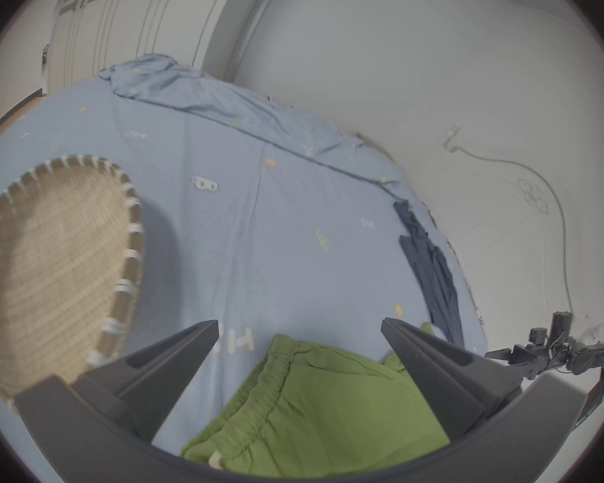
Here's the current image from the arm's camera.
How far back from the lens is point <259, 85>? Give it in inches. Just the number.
41.9
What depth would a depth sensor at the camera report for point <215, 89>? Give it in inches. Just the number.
17.2
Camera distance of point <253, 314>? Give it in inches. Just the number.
7.9
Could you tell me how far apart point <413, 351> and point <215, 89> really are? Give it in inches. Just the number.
29.6
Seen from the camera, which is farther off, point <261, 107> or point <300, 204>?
point <261, 107>
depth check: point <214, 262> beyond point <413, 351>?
Yes
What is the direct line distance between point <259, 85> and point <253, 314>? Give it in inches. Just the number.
62.2
